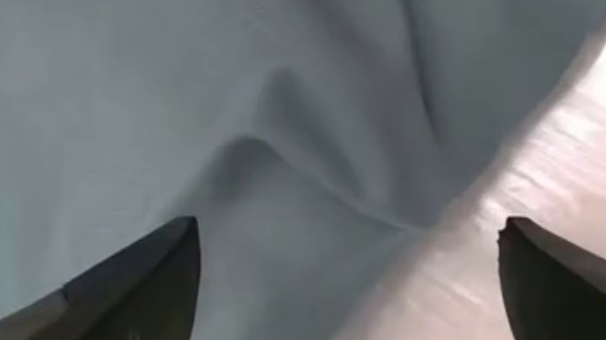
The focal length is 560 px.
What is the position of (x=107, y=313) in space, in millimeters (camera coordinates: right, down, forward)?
(-23, 17, 66)

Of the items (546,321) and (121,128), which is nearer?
(546,321)

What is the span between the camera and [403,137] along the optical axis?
145mm

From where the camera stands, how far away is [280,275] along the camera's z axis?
157 millimetres

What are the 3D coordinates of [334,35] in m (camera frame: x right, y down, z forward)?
(0.008, -0.036, 0.148)

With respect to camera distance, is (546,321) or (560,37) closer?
(546,321)

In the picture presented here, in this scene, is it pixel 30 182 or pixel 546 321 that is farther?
pixel 30 182

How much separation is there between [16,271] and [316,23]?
0.132 meters

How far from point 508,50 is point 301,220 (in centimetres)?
6.9

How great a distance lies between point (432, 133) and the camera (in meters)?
0.144

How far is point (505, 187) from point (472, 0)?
0.047m

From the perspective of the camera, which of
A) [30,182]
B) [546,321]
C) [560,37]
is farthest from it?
[30,182]

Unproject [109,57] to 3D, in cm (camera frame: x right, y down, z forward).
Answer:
(-6.1, -3.5, 17.2)

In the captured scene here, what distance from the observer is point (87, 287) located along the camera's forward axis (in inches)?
2.88

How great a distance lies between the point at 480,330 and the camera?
0.466ft

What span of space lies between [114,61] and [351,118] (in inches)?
3.10

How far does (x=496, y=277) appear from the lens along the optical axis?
0.140 metres

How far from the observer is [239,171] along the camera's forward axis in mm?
159

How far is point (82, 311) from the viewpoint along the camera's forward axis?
2.62 inches

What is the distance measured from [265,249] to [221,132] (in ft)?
0.116

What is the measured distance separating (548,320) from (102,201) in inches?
5.32

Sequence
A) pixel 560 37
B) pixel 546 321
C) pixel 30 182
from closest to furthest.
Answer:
pixel 546 321 < pixel 560 37 < pixel 30 182

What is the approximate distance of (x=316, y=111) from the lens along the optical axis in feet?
0.487
